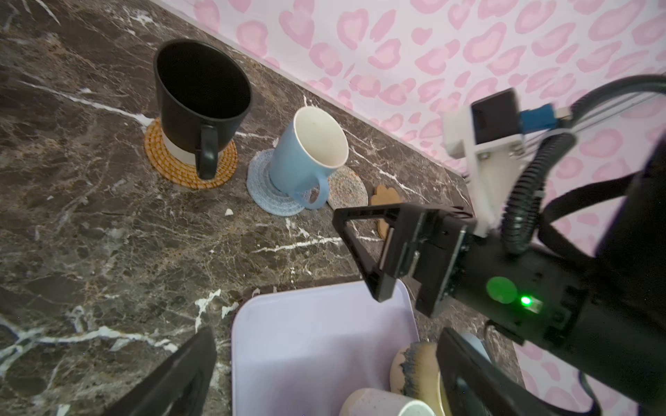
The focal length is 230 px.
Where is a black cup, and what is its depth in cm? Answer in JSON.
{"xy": [204, 90], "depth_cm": 27.1}
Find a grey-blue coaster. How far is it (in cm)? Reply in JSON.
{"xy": [276, 202], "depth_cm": 34.3}
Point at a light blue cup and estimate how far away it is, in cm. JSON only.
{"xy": [322, 140], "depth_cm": 33.3}
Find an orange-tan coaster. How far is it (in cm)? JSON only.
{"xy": [179, 172], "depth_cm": 28.2}
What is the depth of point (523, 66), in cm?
50.0
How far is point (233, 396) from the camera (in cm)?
23.1
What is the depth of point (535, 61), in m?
0.493
